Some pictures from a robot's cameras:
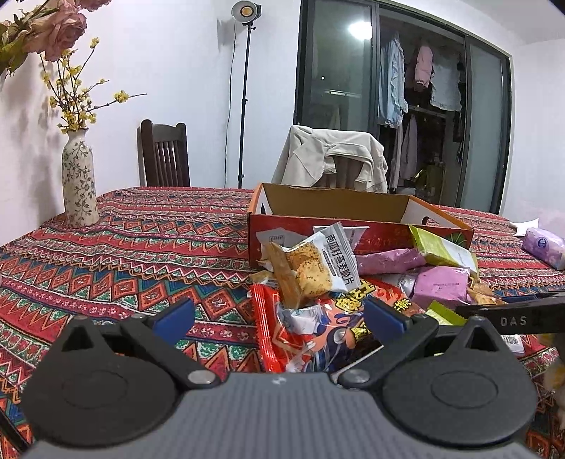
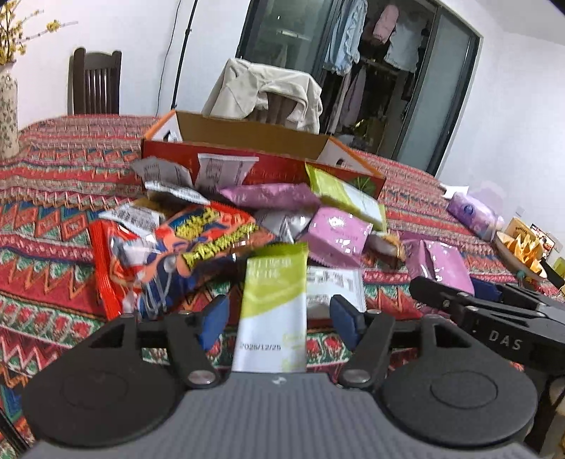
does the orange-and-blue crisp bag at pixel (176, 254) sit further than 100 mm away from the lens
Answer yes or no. yes
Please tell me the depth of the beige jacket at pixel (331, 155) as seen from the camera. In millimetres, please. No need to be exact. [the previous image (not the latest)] 1271
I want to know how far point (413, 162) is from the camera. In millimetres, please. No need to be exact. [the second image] 2583
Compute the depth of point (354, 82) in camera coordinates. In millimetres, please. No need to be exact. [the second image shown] 2999
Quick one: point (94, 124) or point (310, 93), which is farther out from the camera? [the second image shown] point (310, 93)
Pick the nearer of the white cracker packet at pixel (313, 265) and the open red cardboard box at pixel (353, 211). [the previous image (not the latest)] white cracker packet
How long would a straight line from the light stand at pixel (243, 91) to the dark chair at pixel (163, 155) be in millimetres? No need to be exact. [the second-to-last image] 1033
